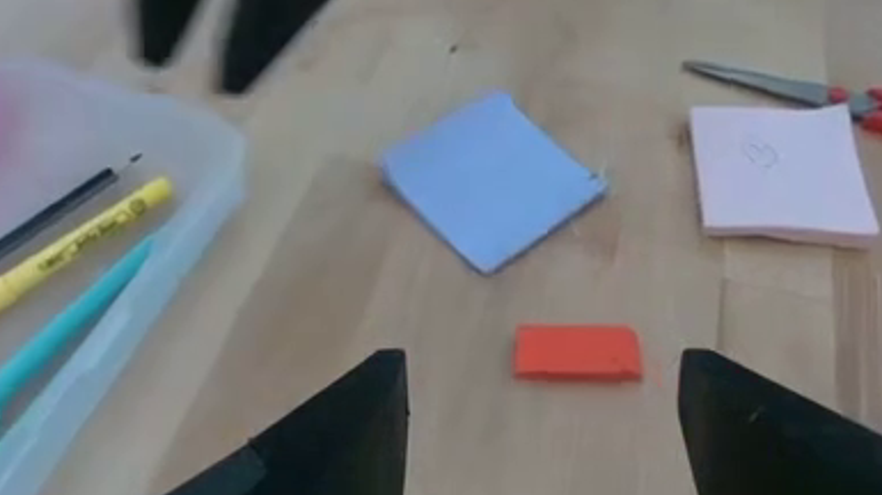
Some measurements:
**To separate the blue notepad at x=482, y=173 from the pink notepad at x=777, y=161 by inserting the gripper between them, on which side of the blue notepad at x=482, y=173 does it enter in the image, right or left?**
right

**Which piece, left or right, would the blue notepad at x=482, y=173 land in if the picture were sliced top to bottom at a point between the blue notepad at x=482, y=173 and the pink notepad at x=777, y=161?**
left

